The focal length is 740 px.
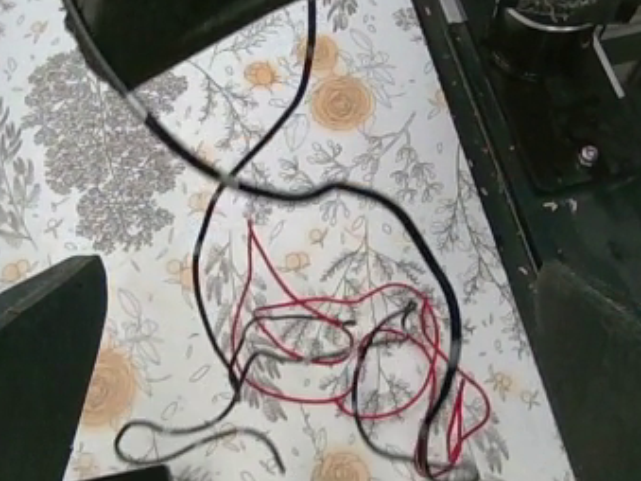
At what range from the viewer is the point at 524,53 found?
1.397 ft

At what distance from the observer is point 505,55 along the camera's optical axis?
0.440 metres

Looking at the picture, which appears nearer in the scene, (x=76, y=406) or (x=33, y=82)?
(x=76, y=406)

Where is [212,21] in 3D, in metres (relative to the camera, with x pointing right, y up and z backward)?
(-0.017, 0.034, -0.114)

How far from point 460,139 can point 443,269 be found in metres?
0.084

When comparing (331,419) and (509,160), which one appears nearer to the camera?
(331,419)

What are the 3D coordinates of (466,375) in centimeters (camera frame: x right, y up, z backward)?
(7.8, -7.1, -40.0)

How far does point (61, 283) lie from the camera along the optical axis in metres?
0.129

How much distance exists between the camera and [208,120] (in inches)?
18.24

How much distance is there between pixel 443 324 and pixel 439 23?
19.9 centimetres

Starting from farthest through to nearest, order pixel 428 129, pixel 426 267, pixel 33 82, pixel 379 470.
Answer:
pixel 33 82 > pixel 428 129 > pixel 426 267 > pixel 379 470

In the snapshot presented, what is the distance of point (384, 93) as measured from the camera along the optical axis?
46.2 cm

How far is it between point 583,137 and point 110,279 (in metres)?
0.290

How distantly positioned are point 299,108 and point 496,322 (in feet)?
0.577

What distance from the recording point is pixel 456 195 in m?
0.436

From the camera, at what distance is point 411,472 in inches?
15.18

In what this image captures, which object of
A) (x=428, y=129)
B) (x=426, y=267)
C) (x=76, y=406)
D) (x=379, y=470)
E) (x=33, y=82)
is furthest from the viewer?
(x=33, y=82)

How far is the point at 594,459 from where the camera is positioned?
0.395 ft

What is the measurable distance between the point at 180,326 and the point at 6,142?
0.170m

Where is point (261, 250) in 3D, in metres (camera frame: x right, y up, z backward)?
(-0.034, -0.005, -0.431)

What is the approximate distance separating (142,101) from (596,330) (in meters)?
0.394

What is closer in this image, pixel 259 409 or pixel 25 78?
pixel 259 409

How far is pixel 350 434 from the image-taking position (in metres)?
0.394
